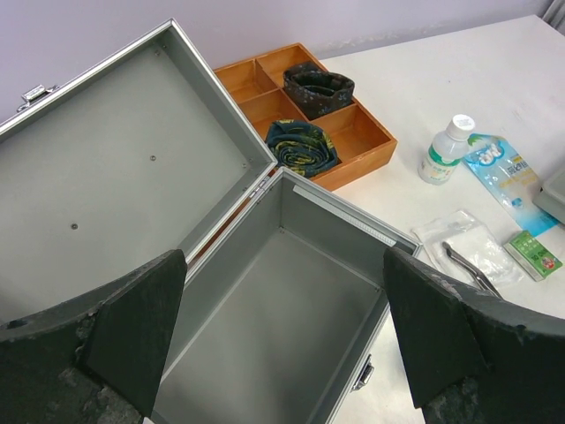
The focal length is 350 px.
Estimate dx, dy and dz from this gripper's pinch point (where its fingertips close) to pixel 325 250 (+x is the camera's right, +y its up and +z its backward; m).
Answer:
(0.048, -0.028, -0.272)

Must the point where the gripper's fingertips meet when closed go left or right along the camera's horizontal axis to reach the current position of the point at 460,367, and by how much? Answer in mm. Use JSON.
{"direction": "right", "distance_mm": 45}

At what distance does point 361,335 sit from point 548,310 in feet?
0.76

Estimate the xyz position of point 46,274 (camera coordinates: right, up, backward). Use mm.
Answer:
(-181, -47, -255)

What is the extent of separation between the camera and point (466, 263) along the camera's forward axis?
41.6 cm

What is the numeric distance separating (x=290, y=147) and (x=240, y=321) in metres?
0.23

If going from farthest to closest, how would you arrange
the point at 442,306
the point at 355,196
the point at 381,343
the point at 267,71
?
the point at 267,71, the point at 355,196, the point at 381,343, the point at 442,306

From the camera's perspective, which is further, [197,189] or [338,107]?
[338,107]

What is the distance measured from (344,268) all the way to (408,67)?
0.43 metres

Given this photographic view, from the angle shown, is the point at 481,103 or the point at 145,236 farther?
the point at 481,103

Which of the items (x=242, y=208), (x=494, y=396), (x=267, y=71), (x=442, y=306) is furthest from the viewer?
(x=267, y=71)

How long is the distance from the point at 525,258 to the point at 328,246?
24.5 centimetres

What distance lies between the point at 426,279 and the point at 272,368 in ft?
0.97

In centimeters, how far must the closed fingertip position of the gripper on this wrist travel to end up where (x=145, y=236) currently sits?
19.6

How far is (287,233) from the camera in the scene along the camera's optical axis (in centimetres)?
43.8

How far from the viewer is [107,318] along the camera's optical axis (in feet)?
0.28

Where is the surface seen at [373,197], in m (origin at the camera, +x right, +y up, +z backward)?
(0.119, 0.019, -0.480)

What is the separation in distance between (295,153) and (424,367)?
382 mm

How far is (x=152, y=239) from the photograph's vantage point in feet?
1.00

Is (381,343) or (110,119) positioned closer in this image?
(110,119)

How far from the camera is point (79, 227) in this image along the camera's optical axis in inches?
10.59

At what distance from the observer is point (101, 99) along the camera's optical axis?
27.6 cm

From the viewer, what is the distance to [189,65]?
1.019 ft

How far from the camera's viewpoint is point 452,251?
0.42 m

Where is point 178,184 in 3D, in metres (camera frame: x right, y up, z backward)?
(-0.102, 0.025, -0.321)

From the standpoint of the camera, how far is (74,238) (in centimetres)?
26.7

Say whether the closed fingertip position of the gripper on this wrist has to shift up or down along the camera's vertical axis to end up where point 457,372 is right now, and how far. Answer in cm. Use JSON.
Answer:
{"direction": "down", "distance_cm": 2.1}
